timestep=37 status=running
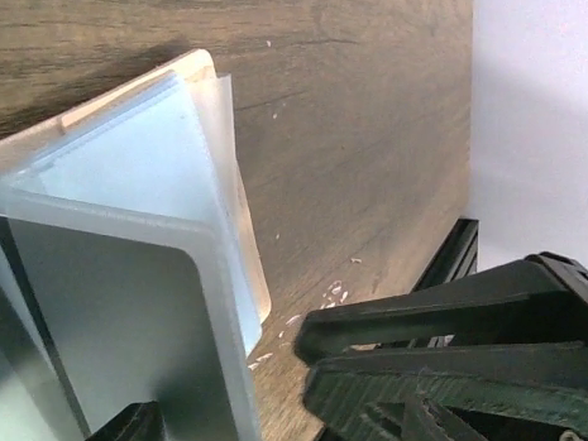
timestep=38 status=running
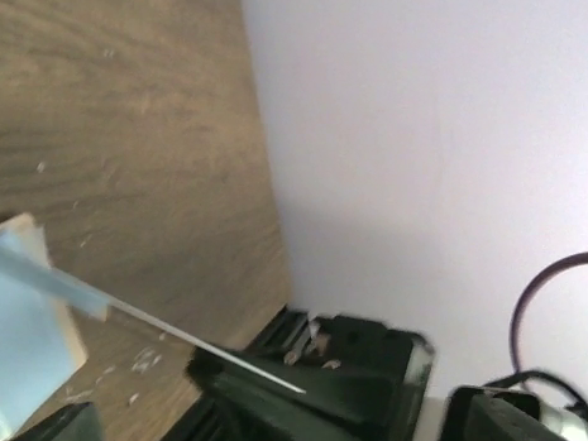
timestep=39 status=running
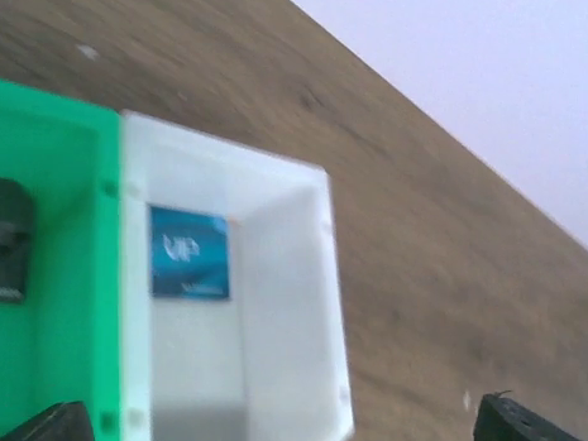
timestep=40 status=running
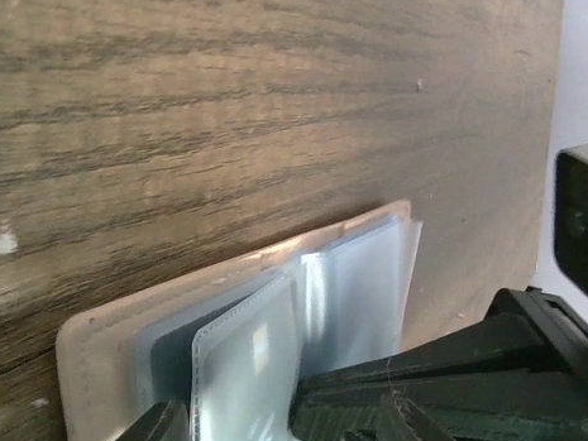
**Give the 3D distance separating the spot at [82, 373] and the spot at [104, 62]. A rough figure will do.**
6 centimeters or so.

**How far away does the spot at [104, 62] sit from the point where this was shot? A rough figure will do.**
The camera is 9 centimeters from the spot at [104, 62].

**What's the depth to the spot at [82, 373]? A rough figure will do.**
It's about 9 centimeters away.

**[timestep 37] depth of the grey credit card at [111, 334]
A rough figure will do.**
The depth is 9 centimeters.

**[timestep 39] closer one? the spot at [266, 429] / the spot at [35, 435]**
Going with the spot at [35, 435].

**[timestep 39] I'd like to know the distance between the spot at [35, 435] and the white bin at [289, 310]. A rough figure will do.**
It comes to 21 centimeters.

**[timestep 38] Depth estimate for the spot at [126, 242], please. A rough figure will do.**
The depth is 38 centimeters.

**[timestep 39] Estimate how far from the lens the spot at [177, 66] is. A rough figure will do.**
About 34 centimeters.

